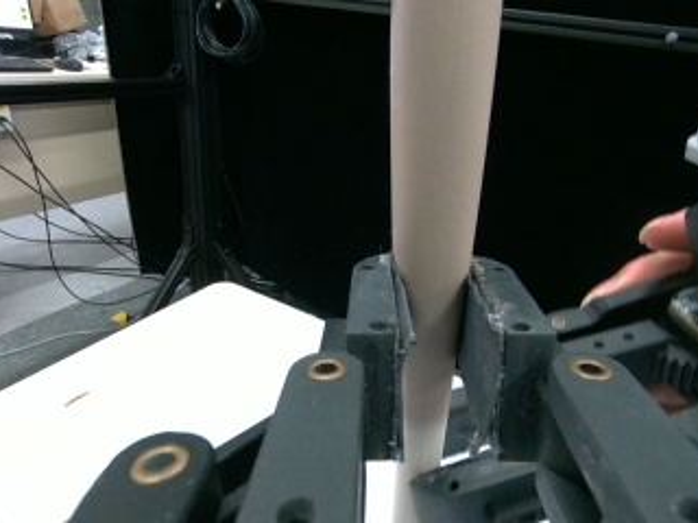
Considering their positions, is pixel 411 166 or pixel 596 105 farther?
pixel 596 105

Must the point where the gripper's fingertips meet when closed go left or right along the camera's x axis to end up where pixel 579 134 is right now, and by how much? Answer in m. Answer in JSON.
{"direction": "right", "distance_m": 0.456}

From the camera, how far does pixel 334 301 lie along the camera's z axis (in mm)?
1452

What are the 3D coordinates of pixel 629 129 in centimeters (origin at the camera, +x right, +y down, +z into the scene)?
(55.4, -26.1, 88.6)

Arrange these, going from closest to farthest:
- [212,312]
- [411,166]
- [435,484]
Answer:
[411,166], [435,484], [212,312]

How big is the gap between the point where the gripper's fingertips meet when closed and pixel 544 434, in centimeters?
4.6

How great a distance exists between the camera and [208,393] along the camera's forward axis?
1.487ft

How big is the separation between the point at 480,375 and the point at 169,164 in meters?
1.49

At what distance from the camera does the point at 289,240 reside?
4.793 feet

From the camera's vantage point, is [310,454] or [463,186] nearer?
[310,454]

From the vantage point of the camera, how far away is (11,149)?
4.712ft

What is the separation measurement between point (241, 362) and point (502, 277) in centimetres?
43.7

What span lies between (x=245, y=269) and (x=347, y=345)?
1.56 meters

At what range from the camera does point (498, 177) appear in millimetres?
1057

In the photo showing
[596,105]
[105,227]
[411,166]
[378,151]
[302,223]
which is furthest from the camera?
[105,227]

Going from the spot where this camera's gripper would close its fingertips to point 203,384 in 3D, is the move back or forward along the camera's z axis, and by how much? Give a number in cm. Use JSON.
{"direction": "forward", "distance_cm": 35.0}

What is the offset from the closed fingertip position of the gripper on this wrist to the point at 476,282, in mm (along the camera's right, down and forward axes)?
(7, -3, -17)

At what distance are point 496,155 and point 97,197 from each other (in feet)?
4.43

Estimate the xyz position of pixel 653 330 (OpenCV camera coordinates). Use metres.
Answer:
(0.097, 0.022, 0.143)

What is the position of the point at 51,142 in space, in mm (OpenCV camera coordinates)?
(-900, -362, 1513)

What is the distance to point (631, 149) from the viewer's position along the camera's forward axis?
0.90 m

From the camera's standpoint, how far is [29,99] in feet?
3.41

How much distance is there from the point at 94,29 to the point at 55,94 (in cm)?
97.1

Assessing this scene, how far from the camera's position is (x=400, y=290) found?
9.4 cm

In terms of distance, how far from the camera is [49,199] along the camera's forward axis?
5.116ft

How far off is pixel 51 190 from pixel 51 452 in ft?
4.63

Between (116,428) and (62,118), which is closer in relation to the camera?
(116,428)
